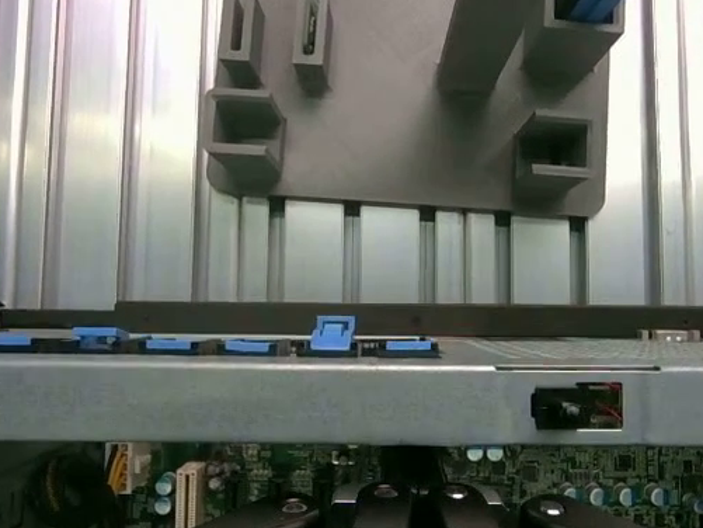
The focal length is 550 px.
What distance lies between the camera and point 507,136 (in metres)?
0.287

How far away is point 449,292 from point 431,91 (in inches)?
4.17

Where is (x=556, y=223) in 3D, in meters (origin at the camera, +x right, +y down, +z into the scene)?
(0.108, -0.021, 0.285)

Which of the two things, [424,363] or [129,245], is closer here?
[424,363]

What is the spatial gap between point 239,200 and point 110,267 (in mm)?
75

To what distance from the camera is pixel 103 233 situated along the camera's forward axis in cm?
29.6

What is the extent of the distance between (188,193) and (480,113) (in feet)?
0.522

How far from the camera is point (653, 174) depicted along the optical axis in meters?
0.286

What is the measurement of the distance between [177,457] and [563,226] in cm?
22.4

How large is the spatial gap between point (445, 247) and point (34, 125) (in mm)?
228

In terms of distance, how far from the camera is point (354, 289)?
28.7cm

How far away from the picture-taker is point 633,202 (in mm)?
285

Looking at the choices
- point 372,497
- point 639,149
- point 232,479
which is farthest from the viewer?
point 639,149

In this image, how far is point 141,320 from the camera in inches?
10.94

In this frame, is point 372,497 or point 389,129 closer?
point 372,497

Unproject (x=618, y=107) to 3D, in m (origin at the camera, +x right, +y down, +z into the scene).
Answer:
(0.144, -0.085, 0.291)

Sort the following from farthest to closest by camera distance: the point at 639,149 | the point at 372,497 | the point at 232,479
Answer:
1. the point at 639,149
2. the point at 232,479
3. the point at 372,497

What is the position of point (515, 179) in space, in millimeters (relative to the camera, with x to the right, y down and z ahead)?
(84, -43, 278)

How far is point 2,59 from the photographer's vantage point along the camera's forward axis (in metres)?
0.308

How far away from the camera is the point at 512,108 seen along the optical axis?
0.945ft

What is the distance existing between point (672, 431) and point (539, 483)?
6.25 inches

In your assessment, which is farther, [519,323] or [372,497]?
[519,323]

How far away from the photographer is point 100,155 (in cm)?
30.0
